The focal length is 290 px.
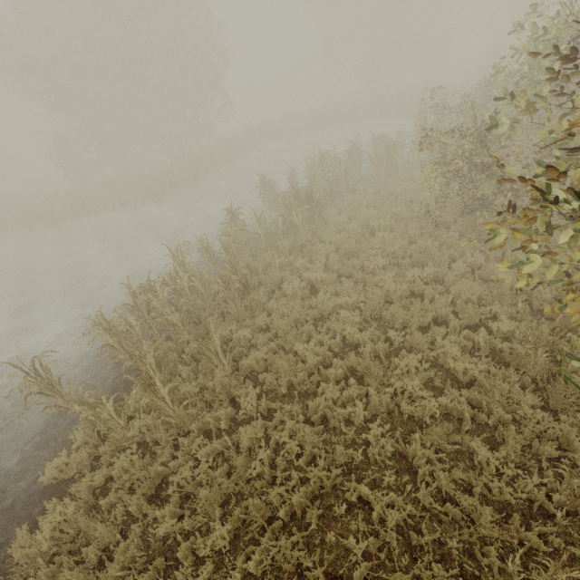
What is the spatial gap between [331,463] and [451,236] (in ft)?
25.0

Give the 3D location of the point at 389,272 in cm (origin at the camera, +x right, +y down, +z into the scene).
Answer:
(257, -46, 750)

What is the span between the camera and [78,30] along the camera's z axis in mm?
20516

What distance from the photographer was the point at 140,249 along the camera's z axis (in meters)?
14.6

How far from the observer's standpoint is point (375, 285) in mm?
7992

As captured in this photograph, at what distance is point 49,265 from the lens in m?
15.9

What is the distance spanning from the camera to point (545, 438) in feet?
14.6

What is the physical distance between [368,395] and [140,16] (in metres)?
28.0

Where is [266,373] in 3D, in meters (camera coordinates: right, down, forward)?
(-0.48, 1.74, 6.02)

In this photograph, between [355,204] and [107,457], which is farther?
[355,204]

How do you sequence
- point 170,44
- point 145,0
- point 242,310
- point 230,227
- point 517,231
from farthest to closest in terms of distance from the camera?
1. point 170,44
2. point 145,0
3. point 230,227
4. point 242,310
5. point 517,231

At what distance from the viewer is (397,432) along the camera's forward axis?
4844 millimetres

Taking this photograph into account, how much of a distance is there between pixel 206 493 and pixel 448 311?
5.90m

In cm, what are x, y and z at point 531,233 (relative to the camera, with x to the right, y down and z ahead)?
(253, -59, 304)

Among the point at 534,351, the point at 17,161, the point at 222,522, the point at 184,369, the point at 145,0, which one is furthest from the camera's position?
the point at 17,161

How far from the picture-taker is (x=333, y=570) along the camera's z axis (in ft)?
12.6

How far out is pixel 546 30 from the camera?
518 cm

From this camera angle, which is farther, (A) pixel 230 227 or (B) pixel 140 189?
(B) pixel 140 189

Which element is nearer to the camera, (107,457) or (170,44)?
(107,457)

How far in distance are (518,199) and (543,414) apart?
6.22m

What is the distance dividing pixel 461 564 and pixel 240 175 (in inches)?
898

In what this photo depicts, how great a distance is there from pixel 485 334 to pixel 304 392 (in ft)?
12.4
